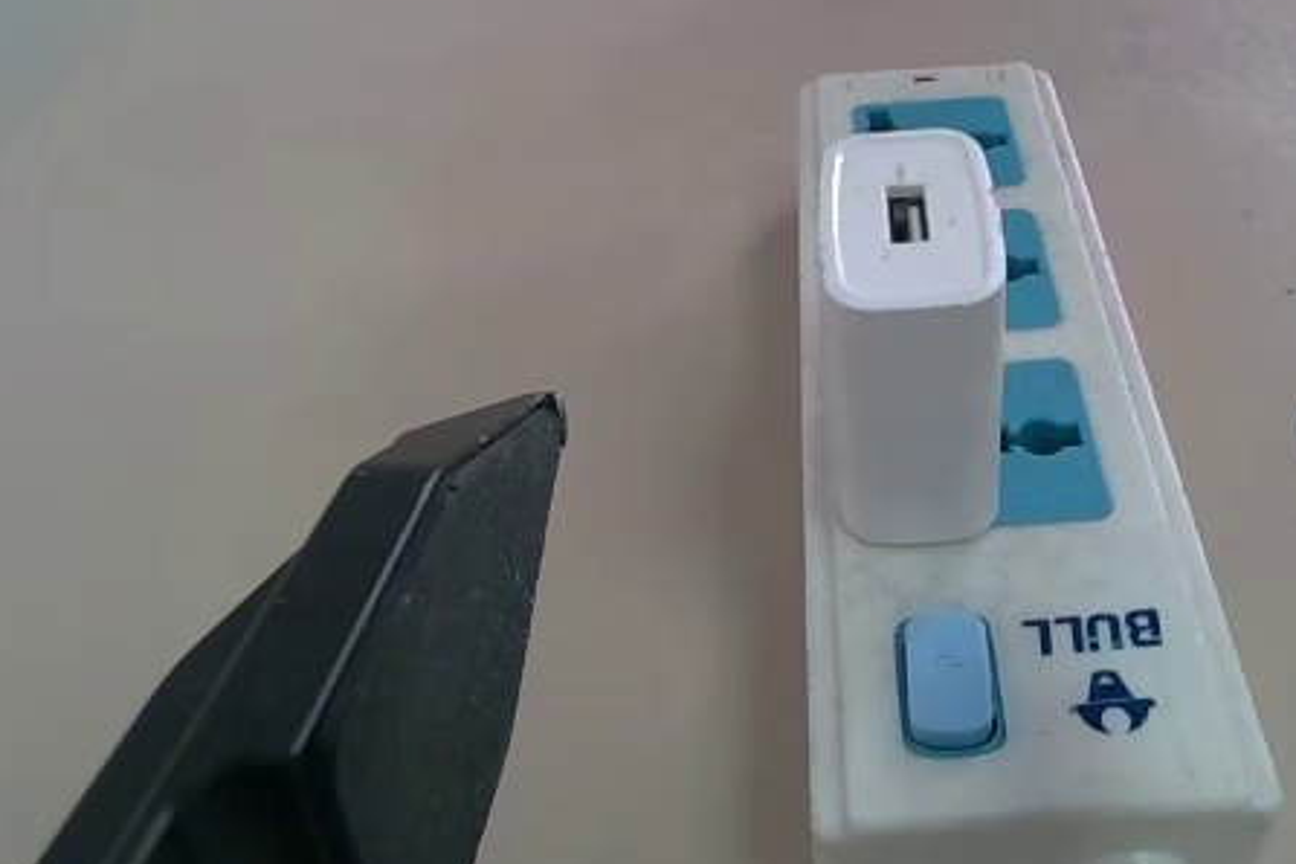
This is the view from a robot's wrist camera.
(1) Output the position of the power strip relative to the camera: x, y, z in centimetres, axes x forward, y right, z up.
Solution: (13.8, 3.6, -5.4)
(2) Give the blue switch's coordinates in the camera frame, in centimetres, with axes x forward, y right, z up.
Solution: (15.0, 1.6, -3.9)
